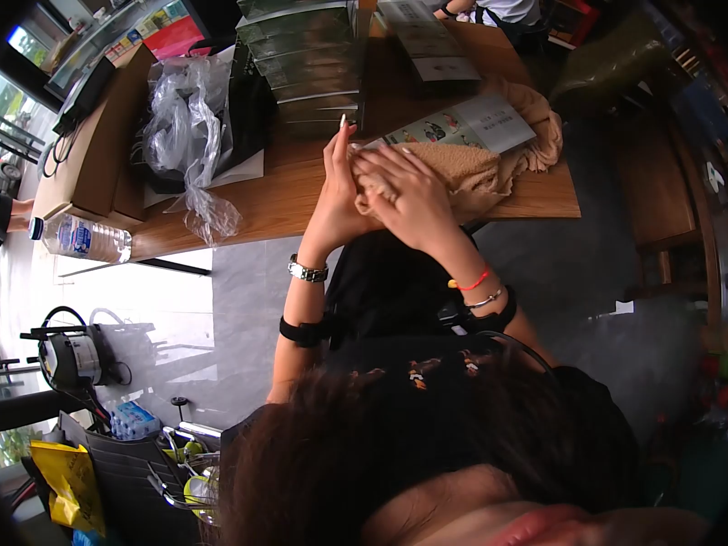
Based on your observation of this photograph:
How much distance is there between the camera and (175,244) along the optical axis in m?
0.388

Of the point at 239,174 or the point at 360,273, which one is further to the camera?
the point at 360,273

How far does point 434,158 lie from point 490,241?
81.8 cm

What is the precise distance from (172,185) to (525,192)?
58.6 cm

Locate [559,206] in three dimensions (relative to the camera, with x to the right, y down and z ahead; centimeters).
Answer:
(31.8, -11.0, 36.5)

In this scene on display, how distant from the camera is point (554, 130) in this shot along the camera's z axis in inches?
13.82

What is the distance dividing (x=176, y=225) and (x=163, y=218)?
0.036 m

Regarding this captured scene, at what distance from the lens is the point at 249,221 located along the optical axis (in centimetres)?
38.4

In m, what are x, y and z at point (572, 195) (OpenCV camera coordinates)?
(0.355, -0.134, 0.365)

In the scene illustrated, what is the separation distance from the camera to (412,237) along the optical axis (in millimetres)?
309

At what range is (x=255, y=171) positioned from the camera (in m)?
0.377

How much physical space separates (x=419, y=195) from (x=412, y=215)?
25 mm

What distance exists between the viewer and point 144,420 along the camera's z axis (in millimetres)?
982

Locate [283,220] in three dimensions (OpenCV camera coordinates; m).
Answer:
(-0.113, -0.074, 0.379)

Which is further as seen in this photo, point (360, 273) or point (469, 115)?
point (360, 273)

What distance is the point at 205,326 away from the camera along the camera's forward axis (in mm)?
1142

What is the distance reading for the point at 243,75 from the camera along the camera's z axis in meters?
0.301

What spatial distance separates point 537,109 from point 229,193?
55.2cm

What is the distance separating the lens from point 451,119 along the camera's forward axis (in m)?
0.352

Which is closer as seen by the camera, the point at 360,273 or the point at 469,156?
the point at 469,156

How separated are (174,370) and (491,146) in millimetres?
1546
